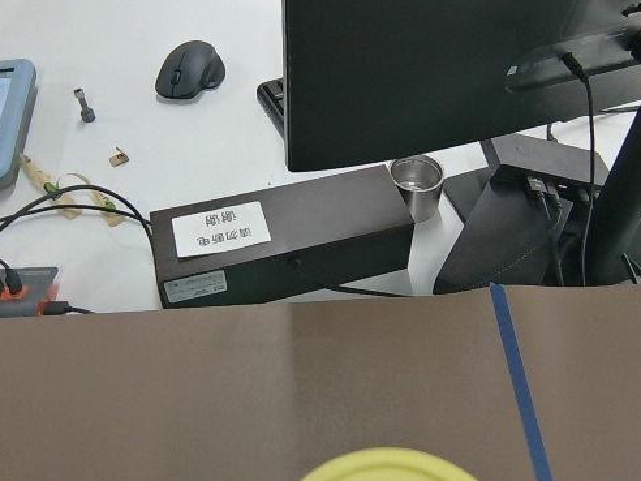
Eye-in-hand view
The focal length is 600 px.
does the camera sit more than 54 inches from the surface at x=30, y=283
Nope.

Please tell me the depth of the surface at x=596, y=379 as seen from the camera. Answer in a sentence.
Its depth is about 15.7 inches.

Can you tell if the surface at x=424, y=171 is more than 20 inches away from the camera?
Yep.

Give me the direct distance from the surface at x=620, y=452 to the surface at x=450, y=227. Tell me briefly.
About 11.4 inches apart.

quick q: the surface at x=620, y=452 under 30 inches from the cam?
Yep.

